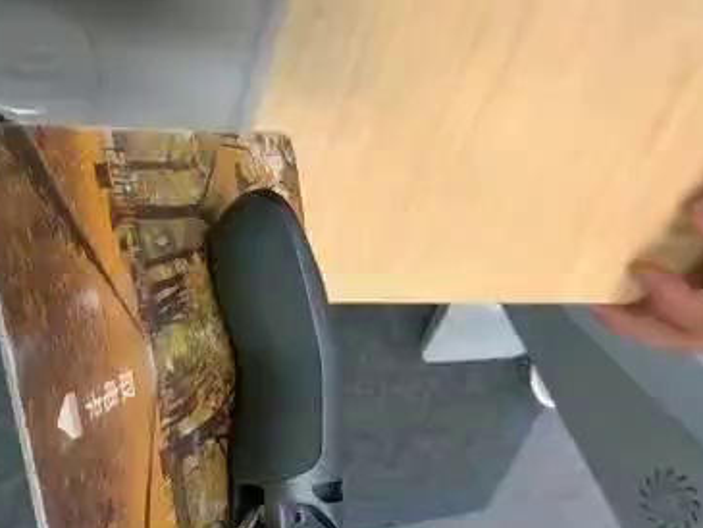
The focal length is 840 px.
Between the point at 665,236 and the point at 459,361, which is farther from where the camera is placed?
the point at 459,361

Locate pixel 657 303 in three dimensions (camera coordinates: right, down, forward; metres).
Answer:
(0.126, 0.017, 0.359)

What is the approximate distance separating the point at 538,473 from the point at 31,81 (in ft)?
6.249

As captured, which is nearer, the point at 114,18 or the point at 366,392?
the point at 114,18

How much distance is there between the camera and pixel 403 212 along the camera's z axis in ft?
0.864

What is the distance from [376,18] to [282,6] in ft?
0.098

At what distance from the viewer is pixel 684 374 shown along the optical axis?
1238 millimetres

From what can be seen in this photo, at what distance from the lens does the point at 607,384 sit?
3.940 ft

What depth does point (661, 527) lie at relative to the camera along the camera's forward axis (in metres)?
1.123

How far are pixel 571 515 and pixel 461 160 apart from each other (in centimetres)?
208.3

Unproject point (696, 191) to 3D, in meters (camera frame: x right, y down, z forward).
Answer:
(0.131, -0.027, 0.337)

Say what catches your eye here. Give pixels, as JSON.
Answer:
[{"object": "card", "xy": [114, 394]}]

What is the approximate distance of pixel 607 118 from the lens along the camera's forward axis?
0.947 feet

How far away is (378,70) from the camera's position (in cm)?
23.0

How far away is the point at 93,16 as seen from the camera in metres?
0.175

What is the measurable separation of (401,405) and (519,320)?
0.314m

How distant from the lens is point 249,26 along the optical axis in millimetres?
195

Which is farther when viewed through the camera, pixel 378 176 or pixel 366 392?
pixel 366 392
